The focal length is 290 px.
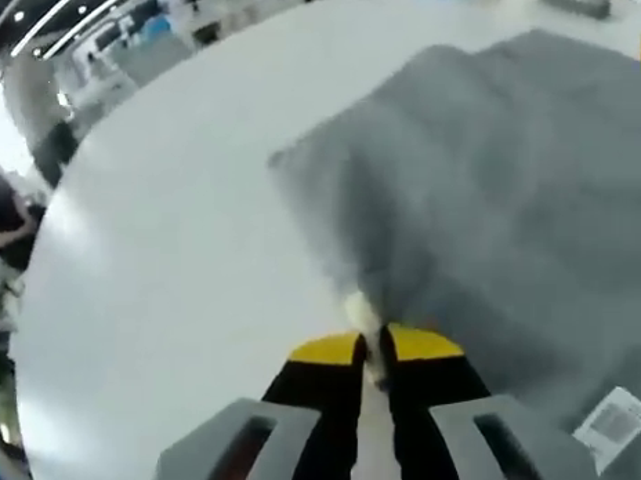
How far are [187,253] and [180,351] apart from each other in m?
0.074

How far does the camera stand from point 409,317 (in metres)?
0.131

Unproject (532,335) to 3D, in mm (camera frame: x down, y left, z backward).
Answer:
(49, -96, -107)

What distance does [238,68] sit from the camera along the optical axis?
0.444 meters

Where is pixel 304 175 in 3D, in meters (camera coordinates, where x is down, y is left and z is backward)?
(-0.044, 0.012, -0.202)

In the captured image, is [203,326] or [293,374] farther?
[203,326]

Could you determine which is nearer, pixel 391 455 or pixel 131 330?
pixel 391 455

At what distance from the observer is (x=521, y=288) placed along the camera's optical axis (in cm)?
12.0

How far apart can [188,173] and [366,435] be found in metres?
0.267

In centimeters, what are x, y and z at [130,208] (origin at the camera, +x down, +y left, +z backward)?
(-2.6, 21.2, -27.5)

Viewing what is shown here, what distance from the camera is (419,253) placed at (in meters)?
0.148

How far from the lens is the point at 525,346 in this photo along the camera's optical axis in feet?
0.347

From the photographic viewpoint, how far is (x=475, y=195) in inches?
6.11

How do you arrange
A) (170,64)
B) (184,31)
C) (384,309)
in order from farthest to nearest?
(184,31) > (170,64) > (384,309)

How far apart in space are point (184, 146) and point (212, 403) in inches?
11.09

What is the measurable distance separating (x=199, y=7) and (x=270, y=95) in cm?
304.5

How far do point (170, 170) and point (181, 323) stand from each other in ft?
0.620

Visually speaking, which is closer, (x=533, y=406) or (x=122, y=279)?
(x=533, y=406)

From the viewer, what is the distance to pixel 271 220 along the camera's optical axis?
194 mm

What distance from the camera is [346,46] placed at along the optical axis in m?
0.358

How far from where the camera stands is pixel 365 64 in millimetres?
300

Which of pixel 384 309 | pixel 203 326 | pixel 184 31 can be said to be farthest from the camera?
pixel 184 31

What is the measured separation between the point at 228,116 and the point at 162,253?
18.8cm
